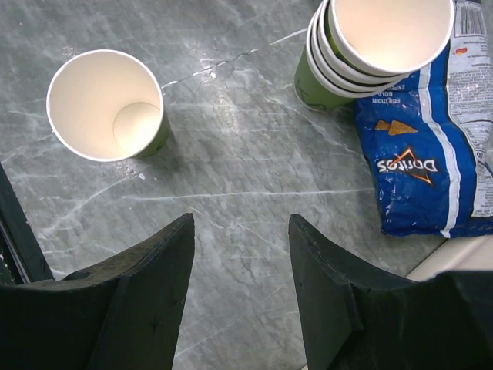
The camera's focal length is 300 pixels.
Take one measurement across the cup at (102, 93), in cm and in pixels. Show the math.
True size: about 9.3 cm
Endpoints: (95, 50), (115, 160)
Size in the image = sqrt((115 - 95)^2 + (160 - 50)^2) = 112 px
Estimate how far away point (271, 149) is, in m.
0.358
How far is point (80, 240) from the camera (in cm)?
33.8
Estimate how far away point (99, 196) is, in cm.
34.0
